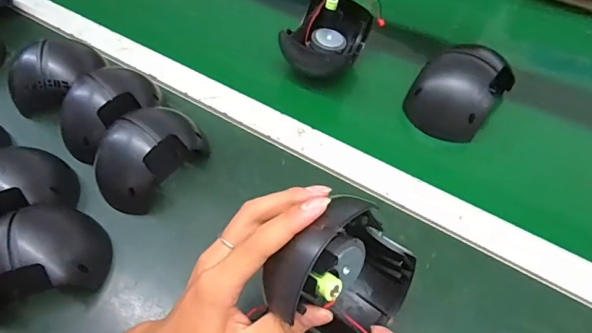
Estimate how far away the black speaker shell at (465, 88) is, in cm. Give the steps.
Endpoints: (489, 48), (425, 134)
Actual size ≈ 12.4 cm
Size in the image = √((489 - 425)² + (134 - 48)²) = 107 px
Focal length ≈ 410 px
Distance = focal length · actual size / size in the image = 410 · 12.4 / 107 = 47.5 cm
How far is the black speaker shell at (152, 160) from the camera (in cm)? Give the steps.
Endpoints: (104, 199), (190, 119)
Actual size ≈ 13.0 cm
Size in the image = √((190 - 104)² + (199 - 119)²) = 117 px
Distance = focal length · actual size / size in the image = 410 · 13.0 / 117 = 45.6 cm
